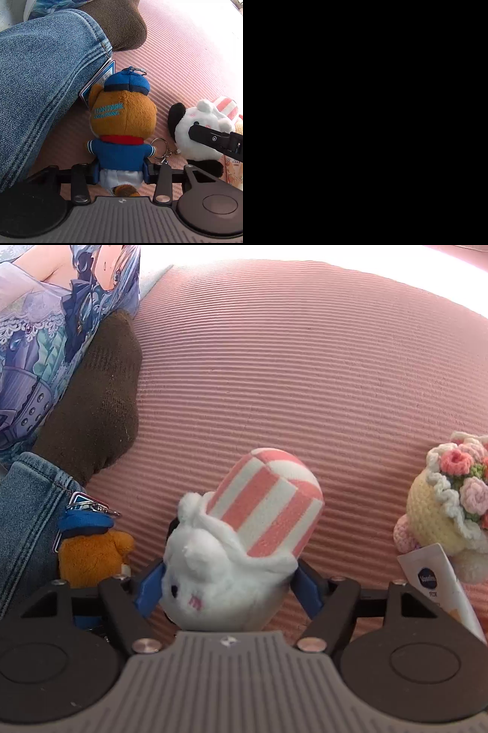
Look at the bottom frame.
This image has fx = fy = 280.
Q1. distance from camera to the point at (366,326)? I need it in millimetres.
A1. Approximately 236 mm.

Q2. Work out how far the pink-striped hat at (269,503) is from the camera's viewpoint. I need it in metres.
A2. Approximately 0.111 m.

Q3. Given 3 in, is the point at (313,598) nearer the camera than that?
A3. No.

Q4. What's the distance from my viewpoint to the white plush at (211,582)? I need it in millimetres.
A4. Approximately 103 mm.

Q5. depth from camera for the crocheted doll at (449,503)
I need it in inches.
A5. Approximately 4.1 in.

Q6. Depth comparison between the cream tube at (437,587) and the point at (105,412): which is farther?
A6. The point at (105,412).

